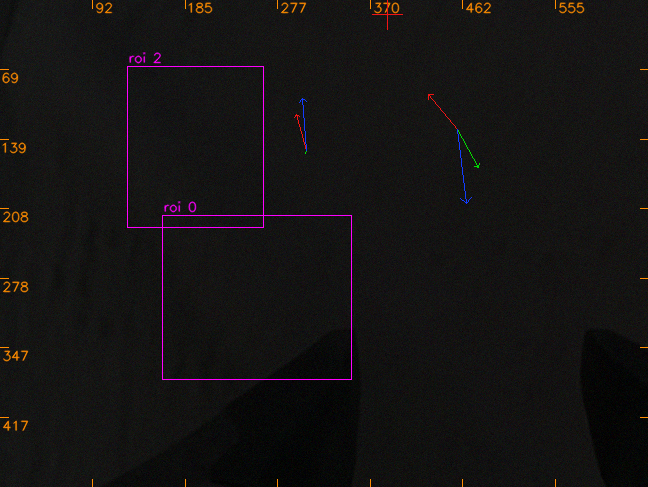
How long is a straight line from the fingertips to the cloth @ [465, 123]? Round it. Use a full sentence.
From the fingertips, the distance to the cloth @ [465, 123] comes to 7 cm.

